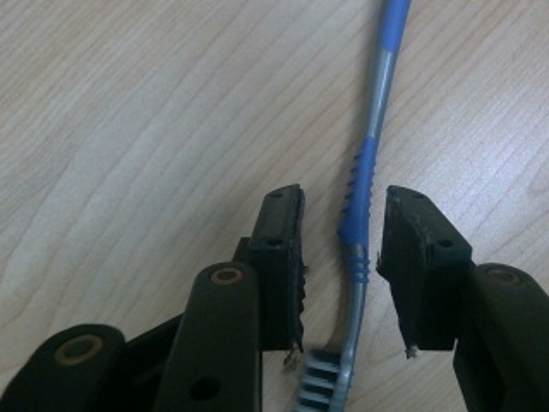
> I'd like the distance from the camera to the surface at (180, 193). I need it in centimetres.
About 14.1 centimetres.
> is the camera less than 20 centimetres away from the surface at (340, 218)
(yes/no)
Yes.
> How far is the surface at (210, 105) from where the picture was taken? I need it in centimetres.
About 14.0 centimetres.
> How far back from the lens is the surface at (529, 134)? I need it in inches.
About 5.2 inches.
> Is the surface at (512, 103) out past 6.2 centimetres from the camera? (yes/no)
Yes.
